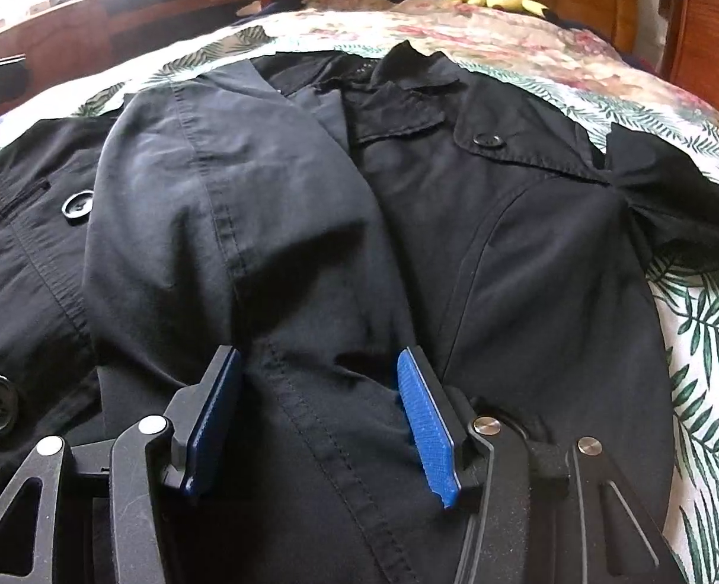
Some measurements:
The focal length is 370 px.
camera depth of the spot at [368, 242]	15 centimetres
viewer distance to the spot at [536, 267]	14 centimetres
distance from camera to the spot at [105, 241]	13 centimetres
which farther the spot at [163, 101] or the spot at [218, 128]	the spot at [163, 101]
range the spot at [105, 241] to the spot at [163, 101]	22 centimetres
range the spot at [536, 267] to the spot at [368, 242]	7 centimetres
distance camera to the spot at [539, 312]	13 centimetres
